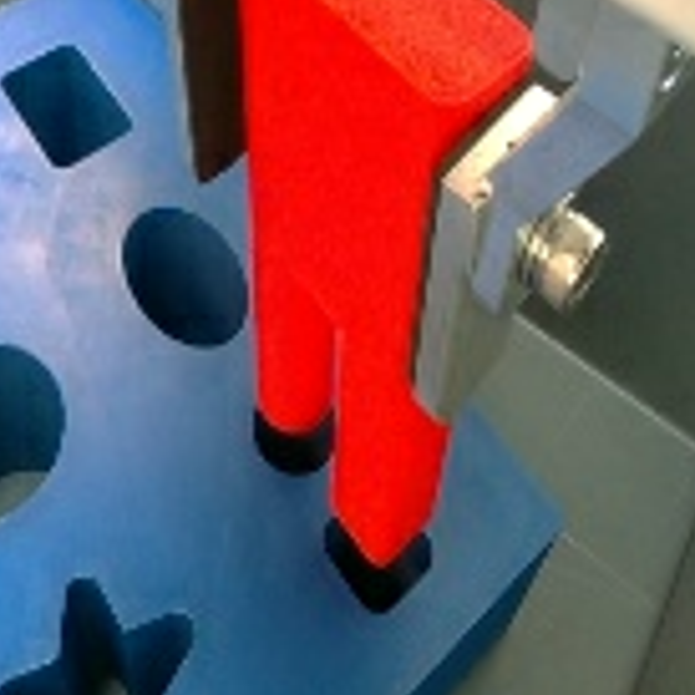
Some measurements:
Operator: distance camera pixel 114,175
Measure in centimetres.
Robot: about 25 centimetres
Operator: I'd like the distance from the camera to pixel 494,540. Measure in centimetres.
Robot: about 20 centimetres
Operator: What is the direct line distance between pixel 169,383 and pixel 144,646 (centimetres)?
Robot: about 5 centimetres
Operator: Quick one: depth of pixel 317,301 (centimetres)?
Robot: about 15 centimetres
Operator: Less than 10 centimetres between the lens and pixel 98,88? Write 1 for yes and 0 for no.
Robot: 0
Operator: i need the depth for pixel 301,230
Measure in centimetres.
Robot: about 14 centimetres
